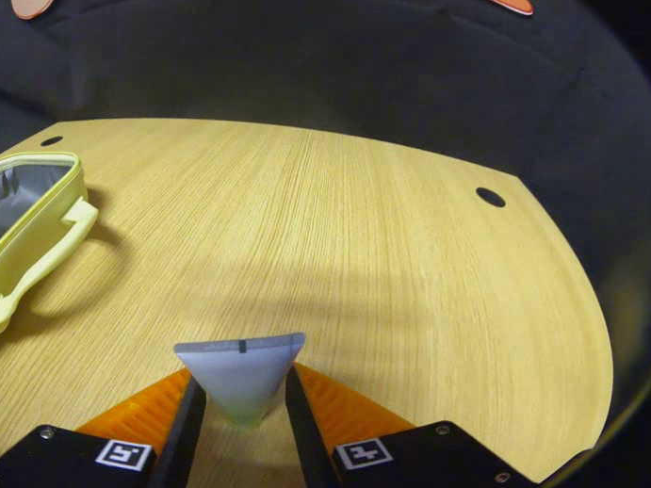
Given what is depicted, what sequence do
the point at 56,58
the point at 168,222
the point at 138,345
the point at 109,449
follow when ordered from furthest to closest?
the point at 56,58, the point at 168,222, the point at 138,345, the point at 109,449

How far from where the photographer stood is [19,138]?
47.6 cm

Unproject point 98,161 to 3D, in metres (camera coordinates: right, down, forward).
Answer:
(-0.339, -0.157, 0.373)

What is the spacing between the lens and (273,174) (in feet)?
1.304

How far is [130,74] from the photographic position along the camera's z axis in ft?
1.442

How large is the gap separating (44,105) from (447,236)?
0.915 metres

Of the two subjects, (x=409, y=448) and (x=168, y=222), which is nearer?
(x=409, y=448)

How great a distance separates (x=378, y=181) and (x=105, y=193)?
36.2 centimetres

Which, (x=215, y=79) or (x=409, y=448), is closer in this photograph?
(x=409, y=448)

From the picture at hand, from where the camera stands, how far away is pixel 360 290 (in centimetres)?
26.3

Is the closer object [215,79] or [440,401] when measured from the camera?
[440,401]

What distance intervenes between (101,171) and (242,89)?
0.299 meters

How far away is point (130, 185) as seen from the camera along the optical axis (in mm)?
334

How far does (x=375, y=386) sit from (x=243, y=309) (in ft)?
0.392

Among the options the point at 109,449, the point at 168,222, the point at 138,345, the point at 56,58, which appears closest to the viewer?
the point at 109,449

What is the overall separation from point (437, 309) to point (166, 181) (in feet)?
1.151

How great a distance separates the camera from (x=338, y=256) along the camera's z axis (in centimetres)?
29.5

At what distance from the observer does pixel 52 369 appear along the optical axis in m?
0.137

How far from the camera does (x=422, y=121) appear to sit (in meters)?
0.515

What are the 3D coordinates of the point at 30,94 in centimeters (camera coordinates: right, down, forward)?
(-69.0, -47.2, 42.7)

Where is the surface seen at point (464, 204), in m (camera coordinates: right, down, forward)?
(0.205, -0.064, 0.416)

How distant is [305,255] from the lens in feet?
0.946

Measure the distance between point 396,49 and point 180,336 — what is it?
0.537 meters
